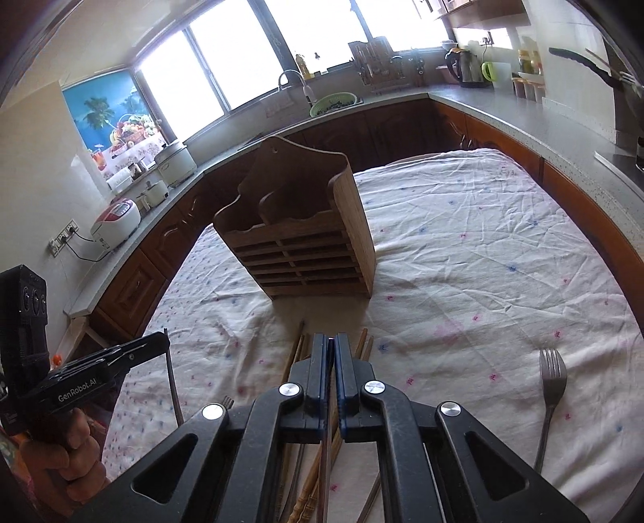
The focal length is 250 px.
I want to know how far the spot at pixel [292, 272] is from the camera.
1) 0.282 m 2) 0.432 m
1)
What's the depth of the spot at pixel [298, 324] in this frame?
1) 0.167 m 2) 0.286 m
2)
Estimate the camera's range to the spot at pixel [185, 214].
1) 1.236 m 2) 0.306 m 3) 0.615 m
1)
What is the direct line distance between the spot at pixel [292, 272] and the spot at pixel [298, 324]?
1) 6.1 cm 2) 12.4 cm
1)
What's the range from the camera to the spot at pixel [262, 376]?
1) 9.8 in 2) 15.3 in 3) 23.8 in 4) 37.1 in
1)
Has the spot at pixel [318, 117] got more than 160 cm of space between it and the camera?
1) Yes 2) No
2)
